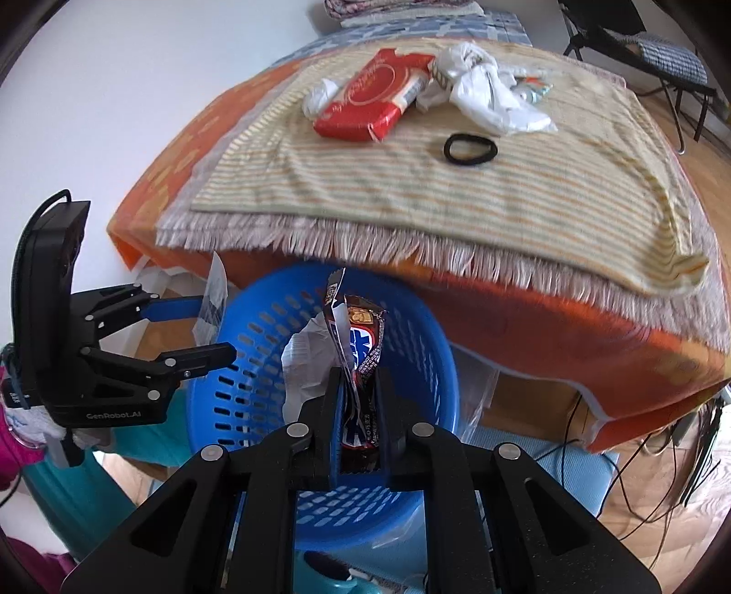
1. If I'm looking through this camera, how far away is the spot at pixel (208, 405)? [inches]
9.8 inches
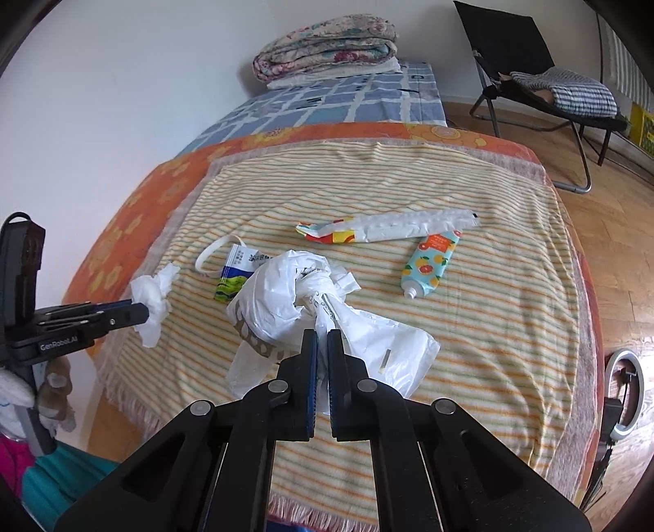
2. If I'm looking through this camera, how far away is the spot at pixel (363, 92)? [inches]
27.2 inches
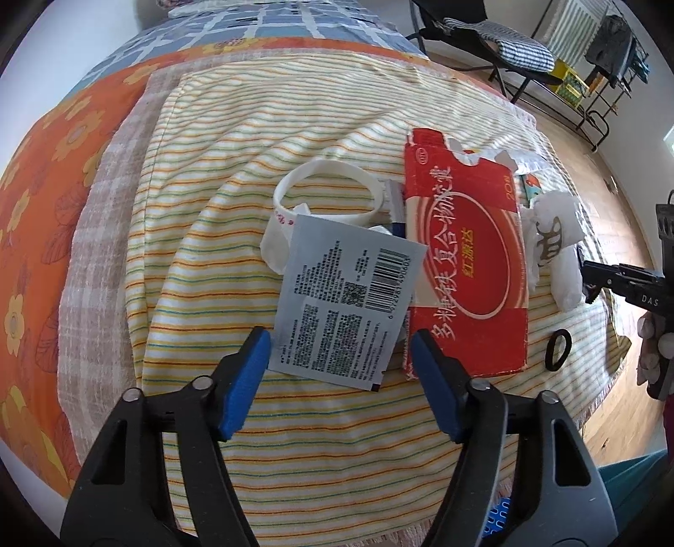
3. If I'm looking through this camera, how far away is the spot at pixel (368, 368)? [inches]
4.8 inches
